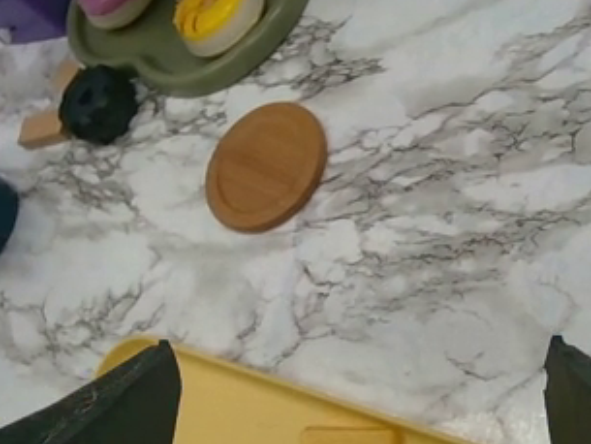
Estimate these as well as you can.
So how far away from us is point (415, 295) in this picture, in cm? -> approx. 40.1cm
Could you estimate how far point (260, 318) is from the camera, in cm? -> approx. 45.4cm
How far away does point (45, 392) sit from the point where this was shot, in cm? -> approx. 53.4cm
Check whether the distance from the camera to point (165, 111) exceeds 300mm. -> yep
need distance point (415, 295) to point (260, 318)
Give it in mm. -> approx. 101mm
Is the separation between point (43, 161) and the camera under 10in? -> nope
